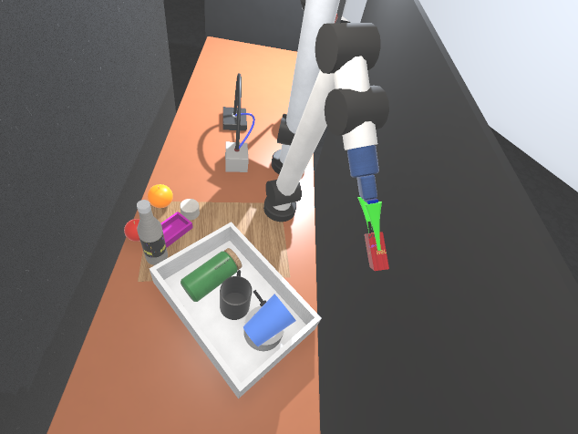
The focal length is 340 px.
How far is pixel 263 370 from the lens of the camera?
77.5cm

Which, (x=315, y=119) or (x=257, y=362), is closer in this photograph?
(x=315, y=119)

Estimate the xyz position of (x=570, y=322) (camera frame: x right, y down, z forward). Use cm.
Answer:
(37.5, 14.0, 45.6)

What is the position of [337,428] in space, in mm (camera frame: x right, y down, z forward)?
(192, 838, 1350)

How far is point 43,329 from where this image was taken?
103.4cm

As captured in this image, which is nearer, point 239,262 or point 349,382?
point 239,262

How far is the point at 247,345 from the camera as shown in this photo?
0.869 metres

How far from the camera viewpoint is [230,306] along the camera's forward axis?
84.2 cm

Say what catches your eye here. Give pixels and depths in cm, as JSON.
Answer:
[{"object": "bottle", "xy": [150, 234], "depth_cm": 86.1}, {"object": "box", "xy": [375, 253], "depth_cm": 65.6}, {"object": "tray", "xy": [175, 228], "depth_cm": 105.2}, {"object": "mug", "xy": [235, 294], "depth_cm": 94.4}]

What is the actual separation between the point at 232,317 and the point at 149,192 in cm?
46.6

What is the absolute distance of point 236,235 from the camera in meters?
0.998

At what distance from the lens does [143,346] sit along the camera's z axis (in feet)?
2.727

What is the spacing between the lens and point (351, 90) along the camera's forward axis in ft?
2.021

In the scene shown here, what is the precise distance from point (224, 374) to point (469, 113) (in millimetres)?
791

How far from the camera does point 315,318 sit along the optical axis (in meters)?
0.866

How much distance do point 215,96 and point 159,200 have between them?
2.245ft

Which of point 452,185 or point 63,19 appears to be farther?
point 63,19

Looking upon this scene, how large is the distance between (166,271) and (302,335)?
400 millimetres
